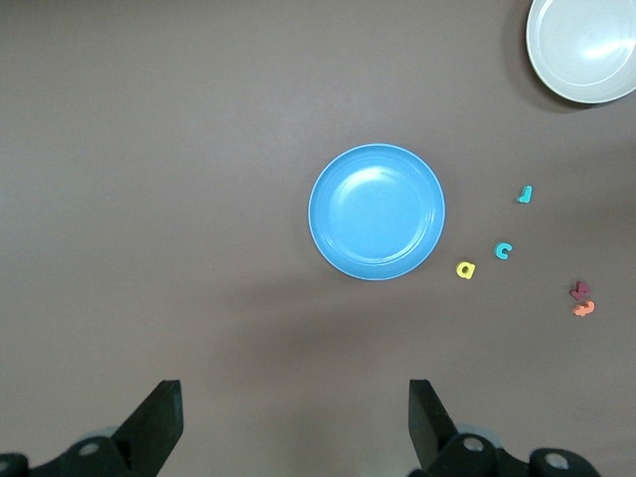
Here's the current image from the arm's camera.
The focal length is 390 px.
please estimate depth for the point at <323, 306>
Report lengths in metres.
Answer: 0.600
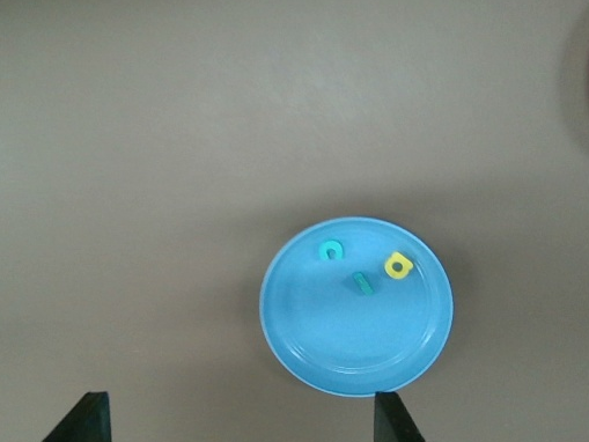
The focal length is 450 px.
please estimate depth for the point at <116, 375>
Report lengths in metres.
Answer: 0.526
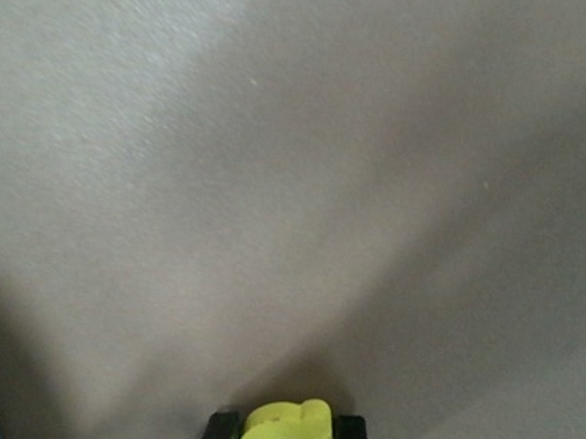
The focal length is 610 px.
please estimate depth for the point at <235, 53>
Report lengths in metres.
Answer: 0.134
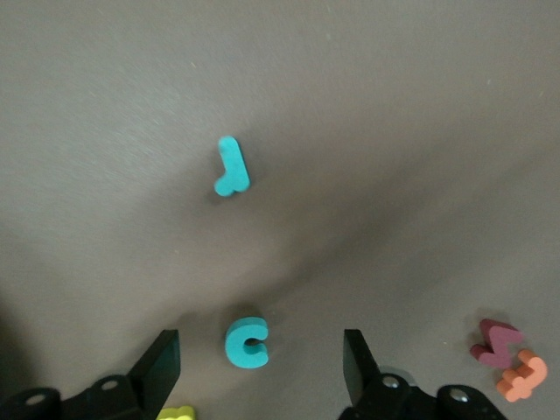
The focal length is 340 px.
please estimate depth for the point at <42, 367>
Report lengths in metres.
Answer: 0.163
